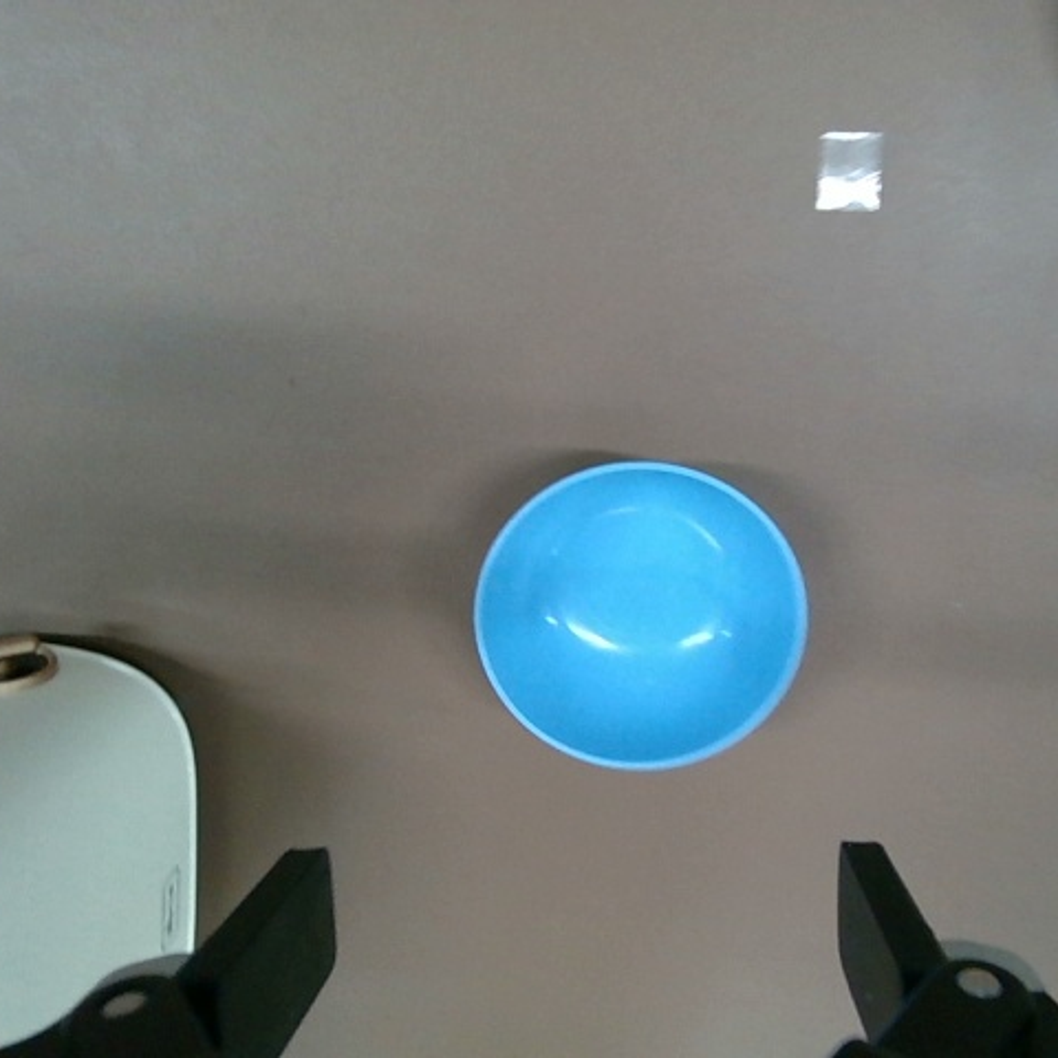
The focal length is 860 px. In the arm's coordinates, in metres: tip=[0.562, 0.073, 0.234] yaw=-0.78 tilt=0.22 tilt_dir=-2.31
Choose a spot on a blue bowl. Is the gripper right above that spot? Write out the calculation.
Blue bowl: pixel (640, 596)
Where the gripper would land: (614, 520)
Offset right in the picture ≈ 0.010 m
Offset up in the picture ≈ -0.036 m
Picture right, in the arm's axes = (cos(yaw), sin(yaw)) = (cos(-0.78), sin(-0.78)) = (0.711, -0.703)
Picture up, in the arm's axes = (-sin(yaw), cos(yaw)) = (0.703, 0.711)
Move = offset right · picture right + offset up · picture up = 0.010 · (0.711, -0.703) + (-0.036) · (0.703, 0.711) = (-0.018, -0.033) m
New position = tip + move = (0.562, 0.073) + (-0.018, -0.033) = (0.544, 0.040) m
Length of the move = √((-0.018)² + (-0.033)²) = 0.038 m
Lined up (within 0.02 m)? 0.038 ≥ 0.02, so no
